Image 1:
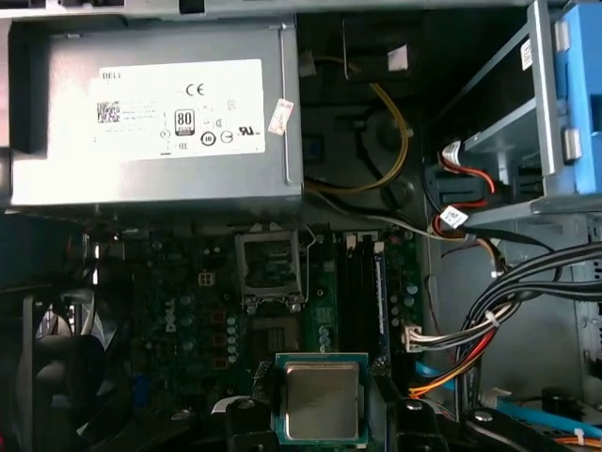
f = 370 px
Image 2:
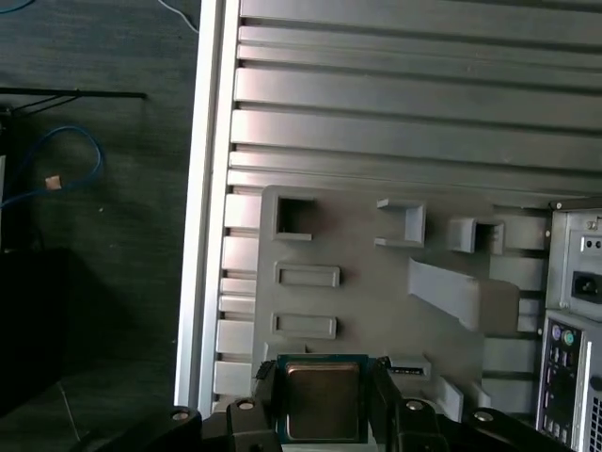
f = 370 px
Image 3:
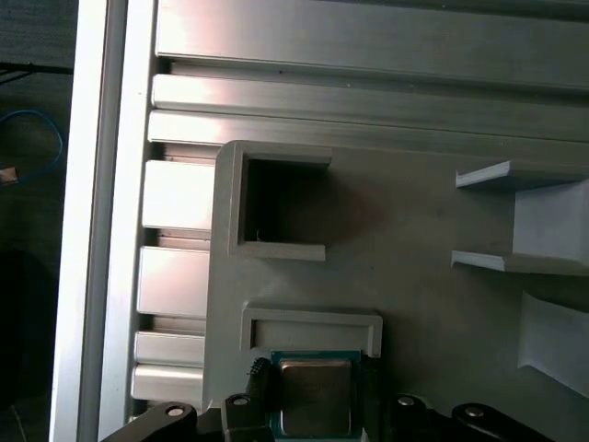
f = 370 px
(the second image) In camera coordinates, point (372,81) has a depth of 35.3 centimetres.
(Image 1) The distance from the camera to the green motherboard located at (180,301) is 29.9 centimetres.
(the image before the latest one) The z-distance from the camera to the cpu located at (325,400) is 14.9 centimetres.
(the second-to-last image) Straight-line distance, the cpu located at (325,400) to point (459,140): 29.4 centimetres.
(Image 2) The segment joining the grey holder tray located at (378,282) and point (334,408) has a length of 20.9 centimetres.
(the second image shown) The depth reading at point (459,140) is 35.4 centimetres.
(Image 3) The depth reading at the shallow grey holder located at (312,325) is 15.5 centimetres.
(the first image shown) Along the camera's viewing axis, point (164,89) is 16.6 centimetres out.
